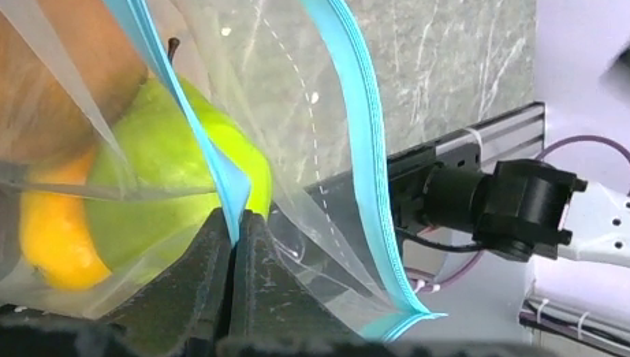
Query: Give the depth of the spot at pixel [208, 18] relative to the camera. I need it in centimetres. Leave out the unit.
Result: 39.7
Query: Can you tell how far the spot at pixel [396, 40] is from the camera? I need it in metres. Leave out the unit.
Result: 0.560
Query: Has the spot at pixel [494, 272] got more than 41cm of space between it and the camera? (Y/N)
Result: Y
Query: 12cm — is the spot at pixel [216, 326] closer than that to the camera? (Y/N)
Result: Y
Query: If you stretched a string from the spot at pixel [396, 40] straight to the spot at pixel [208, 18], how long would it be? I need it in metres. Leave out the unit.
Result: 0.223
